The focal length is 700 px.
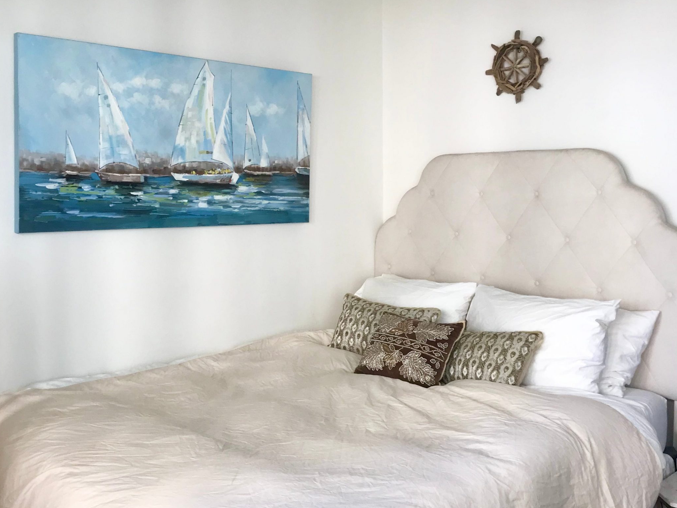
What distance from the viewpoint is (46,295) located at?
2.65 meters

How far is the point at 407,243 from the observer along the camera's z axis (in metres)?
3.72

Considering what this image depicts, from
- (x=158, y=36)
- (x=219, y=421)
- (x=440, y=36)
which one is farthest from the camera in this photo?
(x=440, y=36)

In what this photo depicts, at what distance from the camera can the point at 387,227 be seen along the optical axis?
382 cm

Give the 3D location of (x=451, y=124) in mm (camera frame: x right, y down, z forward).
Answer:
(575, -659, 3592)

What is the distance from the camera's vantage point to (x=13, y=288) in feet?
8.37

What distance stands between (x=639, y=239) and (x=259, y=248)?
5.47 feet

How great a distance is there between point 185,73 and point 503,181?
153cm

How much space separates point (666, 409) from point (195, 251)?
2044mm

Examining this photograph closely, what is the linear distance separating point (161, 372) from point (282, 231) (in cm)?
98

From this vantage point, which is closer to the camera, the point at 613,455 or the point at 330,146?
the point at 613,455

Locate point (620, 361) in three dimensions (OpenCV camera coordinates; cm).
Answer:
(110, 42, 279)

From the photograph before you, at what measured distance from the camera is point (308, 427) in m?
2.26

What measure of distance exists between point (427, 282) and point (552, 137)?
0.88m

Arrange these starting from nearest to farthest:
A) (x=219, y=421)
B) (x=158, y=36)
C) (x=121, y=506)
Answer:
1. (x=121, y=506)
2. (x=219, y=421)
3. (x=158, y=36)

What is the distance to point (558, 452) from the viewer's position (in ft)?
7.24

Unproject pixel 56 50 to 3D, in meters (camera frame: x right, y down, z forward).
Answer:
(-1.05, -0.76, 2.58)

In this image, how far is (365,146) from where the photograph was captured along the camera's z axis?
3846 millimetres

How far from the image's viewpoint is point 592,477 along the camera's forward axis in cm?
228

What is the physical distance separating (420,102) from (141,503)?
104 inches

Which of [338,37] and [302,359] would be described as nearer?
[302,359]

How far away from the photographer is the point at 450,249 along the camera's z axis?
3.52 meters

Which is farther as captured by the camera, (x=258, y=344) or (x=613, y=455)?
(x=258, y=344)
